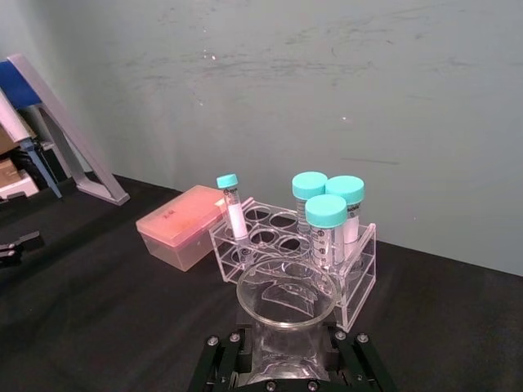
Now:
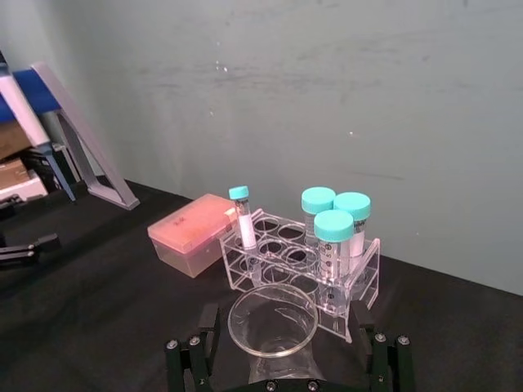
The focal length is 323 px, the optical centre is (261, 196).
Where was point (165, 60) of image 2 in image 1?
[151, 51]
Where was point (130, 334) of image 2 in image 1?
[120, 332]
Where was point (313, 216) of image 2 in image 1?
[304, 201]
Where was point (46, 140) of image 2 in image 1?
[28, 136]
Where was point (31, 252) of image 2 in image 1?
[12, 252]
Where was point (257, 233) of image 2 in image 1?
[248, 222]
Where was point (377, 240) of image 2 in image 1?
[372, 225]
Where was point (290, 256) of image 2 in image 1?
[283, 245]
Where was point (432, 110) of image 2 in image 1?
[426, 91]
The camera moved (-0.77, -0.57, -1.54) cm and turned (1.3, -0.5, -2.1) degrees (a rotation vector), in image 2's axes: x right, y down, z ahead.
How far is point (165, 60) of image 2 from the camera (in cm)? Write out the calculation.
Same point in image 1: (151, 51)
Lens distortion: small
With the camera's turn undone = (151, 51) rotated by (-1.3, 0.5, 2.1) degrees = (160, 56)
Disparity in x = 160 - 165 = -5 px, too small to triangulate
Depth by eye ≈ 91.4 cm
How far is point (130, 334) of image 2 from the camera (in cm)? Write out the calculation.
Same point in image 1: (120, 332)
Lens distortion: small
With the camera's turn undone = (120, 332) rotated by (-1.3, 0.5, 2.1) degrees = (117, 335)
Disparity in x = 117 - 130 = -13 px
Pixels from centre = 117 - 261 = -144 px
Depth = (focal length · move right - pixels from centre · move ahead) / disparity = (323 · (-0.77) - (-144) · (-1.54)) / (-13) = (-248.71 - 221.76) / (-13) = -470.47 / (-13) = 36.2 cm
